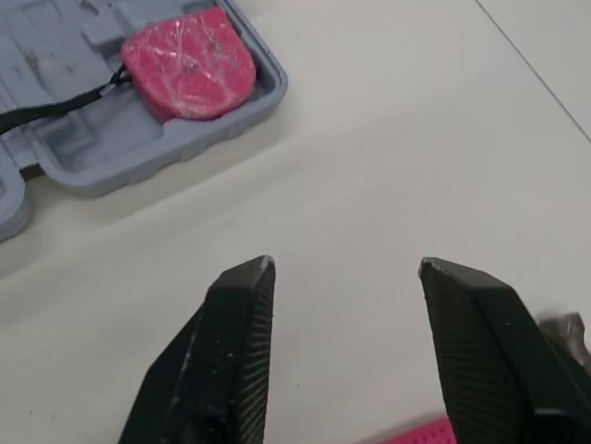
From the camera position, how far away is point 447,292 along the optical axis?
8.4cm

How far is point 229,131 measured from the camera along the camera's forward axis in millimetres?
212

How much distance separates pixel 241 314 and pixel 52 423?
0.451ft

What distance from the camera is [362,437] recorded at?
0.612 ft

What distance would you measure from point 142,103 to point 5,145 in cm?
6.1

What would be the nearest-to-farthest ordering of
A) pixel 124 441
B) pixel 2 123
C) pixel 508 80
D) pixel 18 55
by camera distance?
pixel 124 441
pixel 2 123
pixel 18 55
pixel 508 80

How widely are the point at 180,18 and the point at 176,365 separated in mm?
197

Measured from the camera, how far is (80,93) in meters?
0.21

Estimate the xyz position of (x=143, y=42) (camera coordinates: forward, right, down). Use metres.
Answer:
(0.208, -0.070, -0.082)

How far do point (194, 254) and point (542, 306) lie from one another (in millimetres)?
183

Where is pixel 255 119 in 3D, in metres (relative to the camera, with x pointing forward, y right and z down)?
(0.219, -0.020, -0.050)

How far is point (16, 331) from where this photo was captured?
0.17 meters

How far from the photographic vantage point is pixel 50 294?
17.8cm

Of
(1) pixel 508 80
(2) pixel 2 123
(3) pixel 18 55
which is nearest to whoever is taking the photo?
(2) pixel 2 123

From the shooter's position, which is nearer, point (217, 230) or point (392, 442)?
point (392, 442)

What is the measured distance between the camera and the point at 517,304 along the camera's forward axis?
7.0 cm

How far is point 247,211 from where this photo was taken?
0.700 ft

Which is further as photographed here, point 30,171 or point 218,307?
point 30,171

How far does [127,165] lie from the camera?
0.19 metres

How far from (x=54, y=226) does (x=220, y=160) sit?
0.254 feet

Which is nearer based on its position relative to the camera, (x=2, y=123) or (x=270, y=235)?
(x=2, y=123)

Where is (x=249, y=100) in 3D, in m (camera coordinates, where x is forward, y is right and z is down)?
(0.223, -0.023, -0.060)
